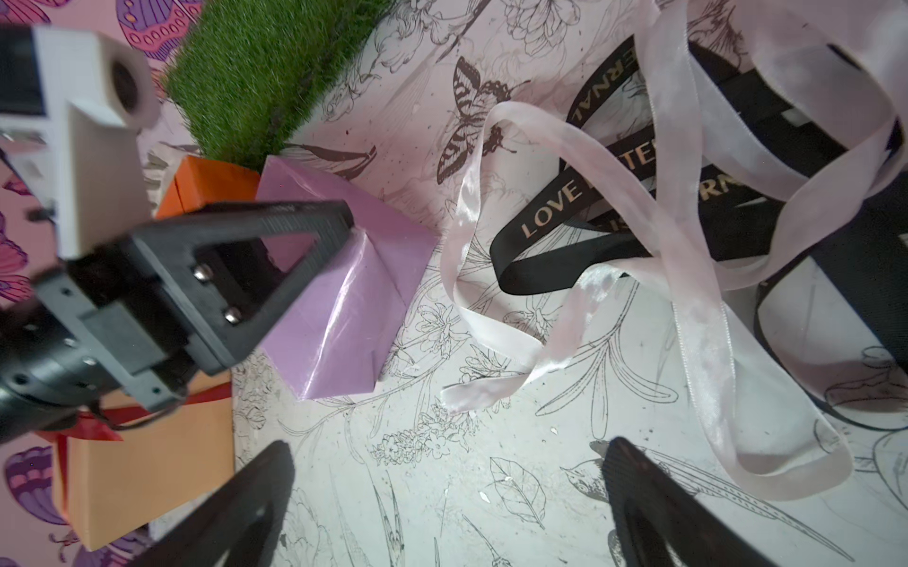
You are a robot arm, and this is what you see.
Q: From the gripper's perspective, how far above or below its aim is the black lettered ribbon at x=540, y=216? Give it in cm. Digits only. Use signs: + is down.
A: -3.4
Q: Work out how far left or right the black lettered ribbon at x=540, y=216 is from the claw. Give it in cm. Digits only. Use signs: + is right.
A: 5.5
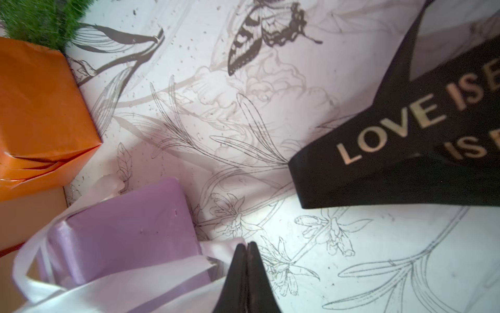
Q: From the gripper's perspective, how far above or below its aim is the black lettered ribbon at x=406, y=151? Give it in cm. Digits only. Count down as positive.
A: -5.5
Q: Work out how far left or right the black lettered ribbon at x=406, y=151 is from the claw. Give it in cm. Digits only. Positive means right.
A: 6.9
